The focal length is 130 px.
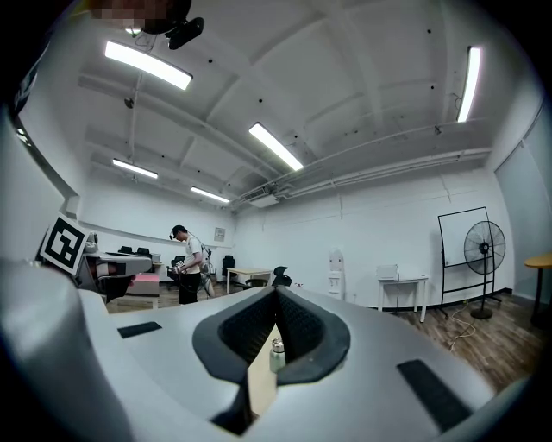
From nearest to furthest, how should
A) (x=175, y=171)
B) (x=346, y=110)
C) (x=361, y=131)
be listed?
(x=346, y=110) → (x=361, y=131) → (x=175, y=171)

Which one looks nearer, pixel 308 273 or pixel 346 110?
pixel 346 110

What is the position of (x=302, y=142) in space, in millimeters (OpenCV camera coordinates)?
(565, -1810, 2667)

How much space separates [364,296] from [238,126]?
4.242 m

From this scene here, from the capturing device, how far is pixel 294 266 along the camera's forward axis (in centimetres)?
331.0

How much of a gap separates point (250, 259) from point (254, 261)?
0.609 feet

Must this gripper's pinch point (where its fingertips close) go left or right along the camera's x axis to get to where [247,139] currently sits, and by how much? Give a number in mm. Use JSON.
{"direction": "left", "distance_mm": 631}

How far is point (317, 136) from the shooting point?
2.496 meters

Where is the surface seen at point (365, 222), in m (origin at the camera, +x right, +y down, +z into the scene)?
(1.860, -0.006, 2.461)

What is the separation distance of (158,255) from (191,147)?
306.2cm

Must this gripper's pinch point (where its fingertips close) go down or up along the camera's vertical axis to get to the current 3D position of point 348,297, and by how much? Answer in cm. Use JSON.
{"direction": "down", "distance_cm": 152.6}

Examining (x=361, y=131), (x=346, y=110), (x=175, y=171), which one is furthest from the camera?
(x=175, y=171)

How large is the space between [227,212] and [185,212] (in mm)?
1650

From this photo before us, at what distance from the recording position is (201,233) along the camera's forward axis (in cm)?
425.1

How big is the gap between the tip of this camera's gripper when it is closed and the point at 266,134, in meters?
1.990

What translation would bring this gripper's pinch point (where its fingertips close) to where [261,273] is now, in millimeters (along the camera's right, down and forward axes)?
(-415, 1316, 3270)

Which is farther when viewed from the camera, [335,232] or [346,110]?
[335,232]

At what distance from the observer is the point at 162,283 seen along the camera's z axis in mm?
2979

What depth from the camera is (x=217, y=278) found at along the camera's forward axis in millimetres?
4439

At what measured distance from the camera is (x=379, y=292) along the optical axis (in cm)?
199.1

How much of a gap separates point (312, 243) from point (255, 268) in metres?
2.064

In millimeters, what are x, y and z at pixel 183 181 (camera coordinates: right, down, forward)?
(-2906, -1262, 3424)

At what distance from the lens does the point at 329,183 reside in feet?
8.752

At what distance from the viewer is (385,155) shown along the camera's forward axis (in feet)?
7.288

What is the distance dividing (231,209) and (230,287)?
309.2cm

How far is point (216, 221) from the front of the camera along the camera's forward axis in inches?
187.88
